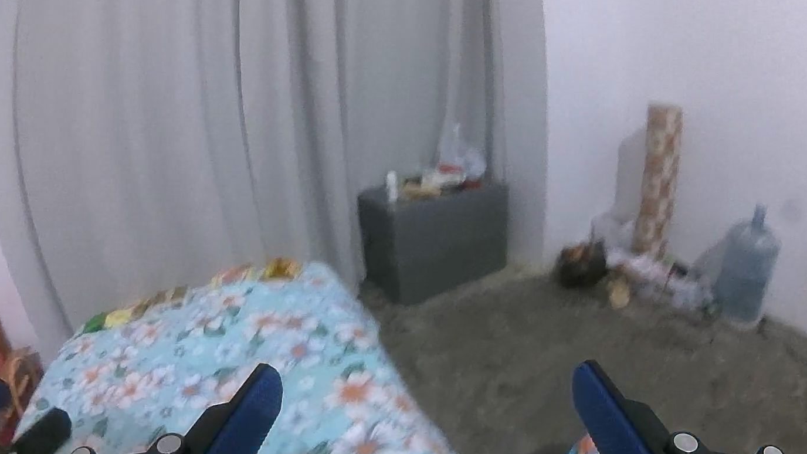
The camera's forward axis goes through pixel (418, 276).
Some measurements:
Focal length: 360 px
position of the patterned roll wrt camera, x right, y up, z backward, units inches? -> (37.0, 13.8, -48.4)
